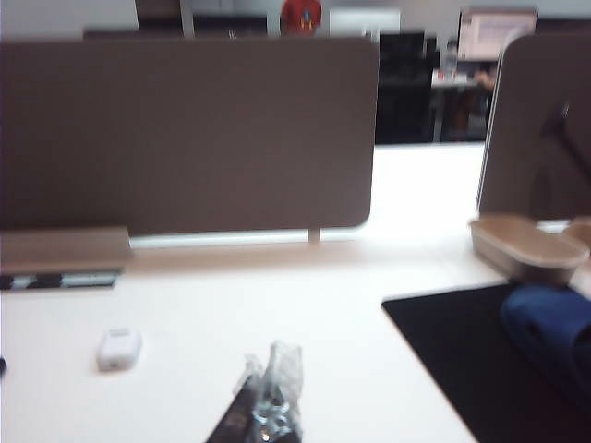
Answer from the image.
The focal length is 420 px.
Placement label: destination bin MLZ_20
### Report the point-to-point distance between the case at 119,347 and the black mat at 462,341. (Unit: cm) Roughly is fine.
40 centimetres

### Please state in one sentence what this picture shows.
The picture shows a slightly blurry view of a white desk with a few objects on it and dark partitions behind it.

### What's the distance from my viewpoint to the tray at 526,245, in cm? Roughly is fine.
72 centimetres

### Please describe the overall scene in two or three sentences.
A white tabletop holds a small white object, a black mat with a blue item on it, and tan containers near the right edge. Dark grey divider panels stand behind the table. Further back, a blurry room with dark furniture and a screen is visible.

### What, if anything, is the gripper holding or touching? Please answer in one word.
Nothing

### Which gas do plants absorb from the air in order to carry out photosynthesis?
Plants absorb carbon dioxide from the air in order to carry out photosynthesis.

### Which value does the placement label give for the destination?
The placement label gives the destination as MLZ_20.

